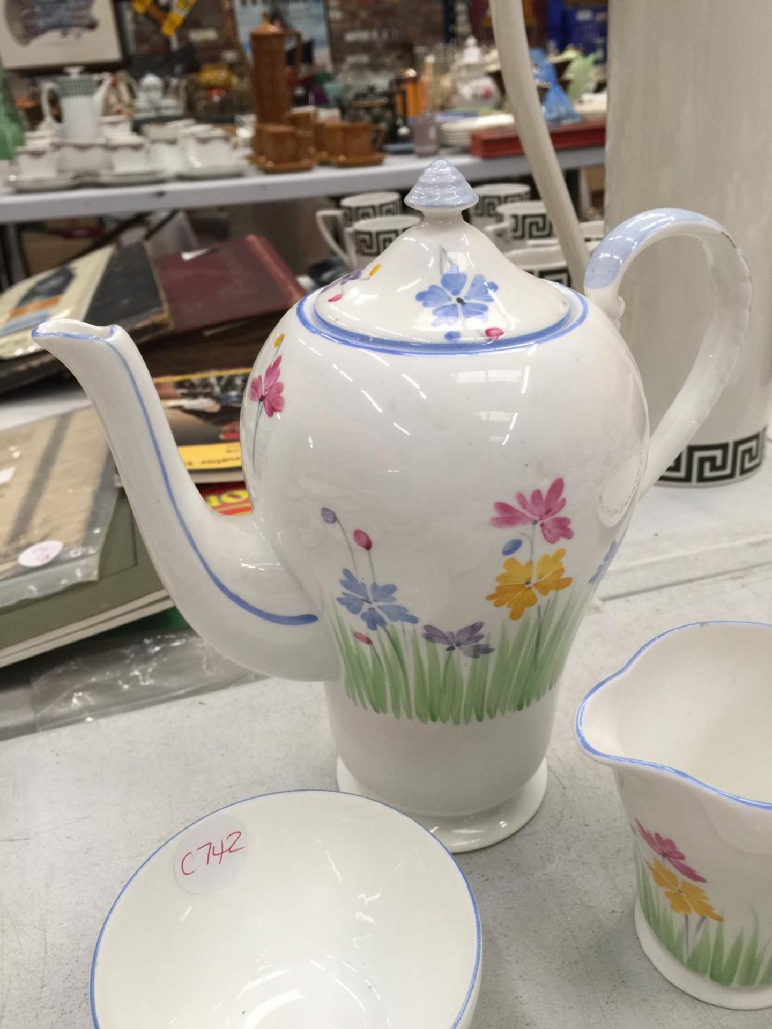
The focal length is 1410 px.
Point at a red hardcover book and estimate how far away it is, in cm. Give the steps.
Position in the image: (227, 284)
Opposite edges: (164, 289), (295, 278)
Span in pixels = √((295 - 164)² + (289 - 278)²) = 131 px
True span ≈ 7.6 cm
Depth = focal length × true span / span in pixels = 1410 × 7.6 / 131 = 81.8 cm
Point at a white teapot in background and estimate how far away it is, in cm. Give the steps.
Position in the image: (424, 494)
Opposite edges: (342, 787), (651, 211)
Span in pixels = √((651 - 342)² + (787 - 211)²) = 654 px
True span ≈ 22.0 cm
Depth = focal length × true span / span in pixels = 1410 × 22.0 / 654 = 47.4 cm
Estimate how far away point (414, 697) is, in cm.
48.9
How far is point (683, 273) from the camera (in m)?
0.631
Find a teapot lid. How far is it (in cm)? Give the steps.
Position in the image: (439, 280)
Opposite edges: (320, 290), (569, 295)
Span in pixels = √((569 - 320)² + (295 - 290)²) = 249 px
True span ≈ 8.4 cm
Depth = focal length × true span / span in pixels = 1410 × 8.4 / 249 = 47.6 cm
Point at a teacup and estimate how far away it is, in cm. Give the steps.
Position in the image: (354, 214)
Opposite edges: (321, 233), (398, 193)
Span in pixels = √((398 - 321)² + (233 - 193)²) = 87 px
True span ≈ 5.4 cm
Depth = focal length × true span / span in pixels = 1410 × 5.4 / 87 = 87.5 cm
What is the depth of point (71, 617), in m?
0.580
